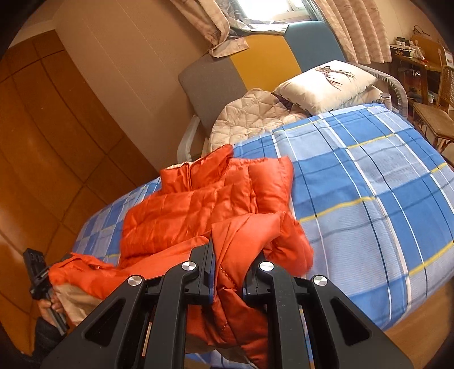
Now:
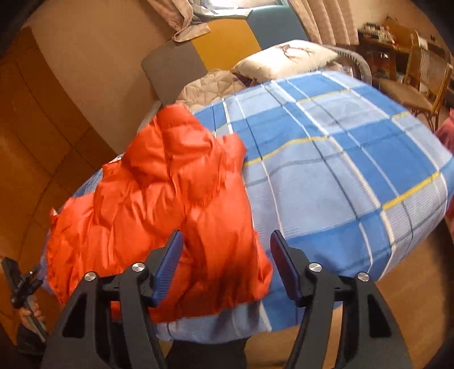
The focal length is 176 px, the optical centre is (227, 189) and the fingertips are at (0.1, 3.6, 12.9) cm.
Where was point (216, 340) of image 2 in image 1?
out of view
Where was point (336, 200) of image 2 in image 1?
[375, 266]
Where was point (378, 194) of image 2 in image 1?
[407, 261]
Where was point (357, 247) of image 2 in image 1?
[382, 307]
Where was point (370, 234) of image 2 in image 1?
[394, 296]
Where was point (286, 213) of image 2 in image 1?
[335, 278]
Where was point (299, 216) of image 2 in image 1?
[344, 281]
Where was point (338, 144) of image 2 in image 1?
[383, 206]
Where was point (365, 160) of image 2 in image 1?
[403, 225]
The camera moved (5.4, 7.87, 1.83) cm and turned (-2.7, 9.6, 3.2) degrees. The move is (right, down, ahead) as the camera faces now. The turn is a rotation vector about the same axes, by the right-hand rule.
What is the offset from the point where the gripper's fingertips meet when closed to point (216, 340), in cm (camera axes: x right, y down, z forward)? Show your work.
Match in image 1: out of view, so can't triangulate
Depth by eye ≈ 14.8 cm
Right of the camera ≈ -1.2 cm
Down from the camera ≈ 17.6 cm
From the fingertips = (right, down, depth) − fingertips = (-1.2, 17.6, 14.8) − (0.1, 3.6, 12.9) = (-1.3, 14.0, 1.9) cm
Between the fingers? no
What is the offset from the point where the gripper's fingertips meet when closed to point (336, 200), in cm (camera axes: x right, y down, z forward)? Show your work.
Match in image 1: (375, 266)
Lens distortion: too large to triangulate
Depth by eye ≈ 19.0 cm
Right of the camera ≈ 13.8 cm
Down from the camera ≈ 1.4 cm
From the fingertips = (right, down, depth) − fingertips = (13.8, 1.4, 19.0) − (0.1, 3.6, 12.9) = (13.7, -2.2, 6.1) cm
Between the fingers? no
